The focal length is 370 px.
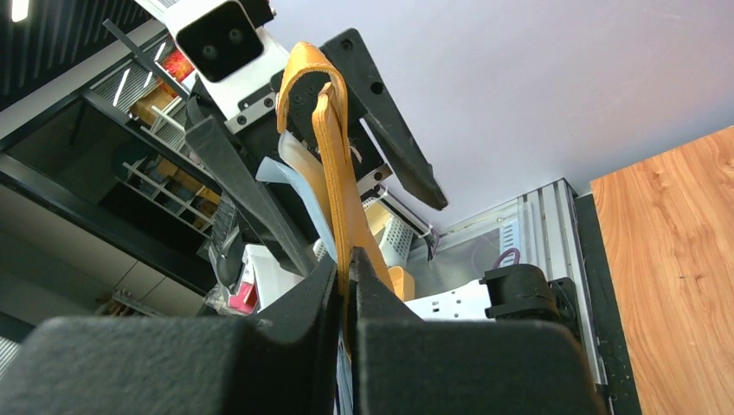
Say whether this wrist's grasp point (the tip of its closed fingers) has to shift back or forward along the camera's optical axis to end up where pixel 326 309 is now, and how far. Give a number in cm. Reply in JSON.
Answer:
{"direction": "back", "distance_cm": 6.0}

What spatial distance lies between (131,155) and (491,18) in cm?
447.6

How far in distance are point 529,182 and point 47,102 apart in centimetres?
429.2

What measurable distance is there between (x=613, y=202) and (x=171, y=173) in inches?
179.98

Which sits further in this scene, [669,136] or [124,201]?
[124,201]

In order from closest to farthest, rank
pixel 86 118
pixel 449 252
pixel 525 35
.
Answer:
pixel 525 35, pixel 449 252, pixel 86 118

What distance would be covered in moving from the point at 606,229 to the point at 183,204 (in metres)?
4.57

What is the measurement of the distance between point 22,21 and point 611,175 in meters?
3.87

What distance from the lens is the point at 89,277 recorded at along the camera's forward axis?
3861 millimetres

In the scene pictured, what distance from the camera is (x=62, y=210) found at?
3385 mm

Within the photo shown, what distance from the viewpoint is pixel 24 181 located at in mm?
3237

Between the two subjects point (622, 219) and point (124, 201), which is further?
point (124, 201)

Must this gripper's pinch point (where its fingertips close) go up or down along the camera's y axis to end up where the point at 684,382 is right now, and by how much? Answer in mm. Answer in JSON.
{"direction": "down", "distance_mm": 162}

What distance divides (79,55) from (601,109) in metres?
4.64

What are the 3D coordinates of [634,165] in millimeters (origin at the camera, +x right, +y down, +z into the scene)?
(423, -62, 576)

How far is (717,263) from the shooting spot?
417mm

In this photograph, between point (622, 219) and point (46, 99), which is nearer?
point (622, 219)

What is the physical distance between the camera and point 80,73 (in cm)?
367.4

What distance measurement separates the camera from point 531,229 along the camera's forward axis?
0.65 meters

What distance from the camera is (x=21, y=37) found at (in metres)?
2.85

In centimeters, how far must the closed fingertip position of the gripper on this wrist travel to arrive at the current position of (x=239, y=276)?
47.3

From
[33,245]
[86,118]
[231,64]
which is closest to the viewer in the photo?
[231,64]

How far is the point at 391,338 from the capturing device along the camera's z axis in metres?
0.03

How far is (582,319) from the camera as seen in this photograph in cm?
49.1

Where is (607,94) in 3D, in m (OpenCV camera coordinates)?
(0.359, -0.163, 0.543)

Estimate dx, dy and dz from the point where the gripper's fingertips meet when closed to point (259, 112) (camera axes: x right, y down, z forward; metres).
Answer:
(-0.057, -0.076, 0.077)

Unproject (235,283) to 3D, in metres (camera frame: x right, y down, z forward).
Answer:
(-0.200, 0.121, 0.577)
